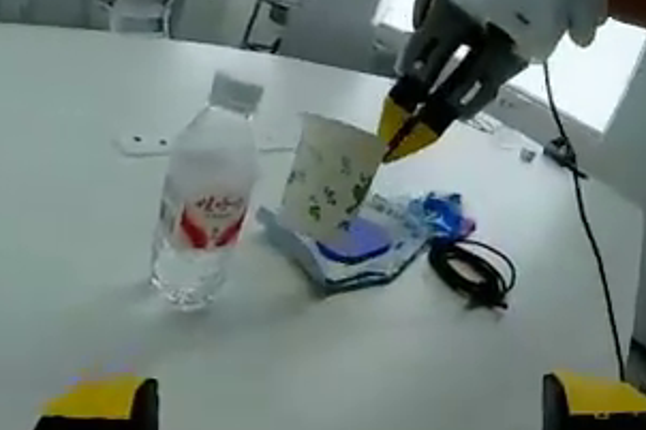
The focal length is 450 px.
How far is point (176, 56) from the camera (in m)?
0.933
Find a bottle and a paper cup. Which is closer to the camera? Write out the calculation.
Bottle: at (212, 167), depth ≈ 26.8 cm
Paper cup: at (334, 167), depth ≈ 30.2 cm
Compare the depths: 26.8 < 30.2
Closer to the camera: bottle
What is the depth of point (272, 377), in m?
0.292
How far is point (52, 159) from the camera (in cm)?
40.1
